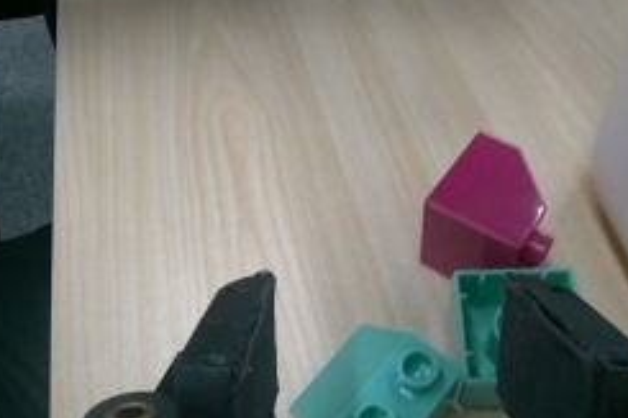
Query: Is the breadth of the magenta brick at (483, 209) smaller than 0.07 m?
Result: yes
